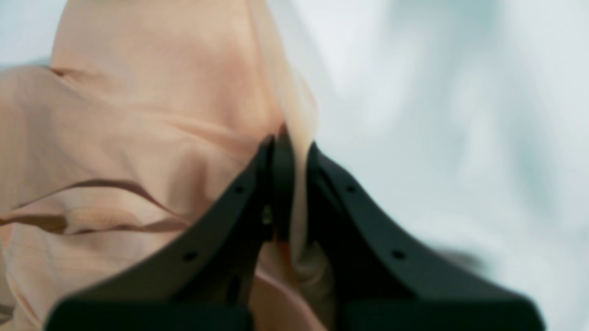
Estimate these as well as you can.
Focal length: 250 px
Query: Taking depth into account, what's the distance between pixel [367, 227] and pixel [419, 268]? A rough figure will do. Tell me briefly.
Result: About 16mm, straight-line.
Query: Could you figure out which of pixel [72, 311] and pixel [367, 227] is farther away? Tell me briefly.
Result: It's pixel [367, 227].
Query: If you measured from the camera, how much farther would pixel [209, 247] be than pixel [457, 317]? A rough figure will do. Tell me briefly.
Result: Roughly 22mm farther from the camera.
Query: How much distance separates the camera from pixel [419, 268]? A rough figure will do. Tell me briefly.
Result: Looks like 55mm.
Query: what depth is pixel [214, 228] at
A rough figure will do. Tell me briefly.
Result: 68mm, roughly.
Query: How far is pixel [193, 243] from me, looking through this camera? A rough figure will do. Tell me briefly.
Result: It's about 63mm away.
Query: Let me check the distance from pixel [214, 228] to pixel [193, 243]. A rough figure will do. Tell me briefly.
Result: 7mm or so.
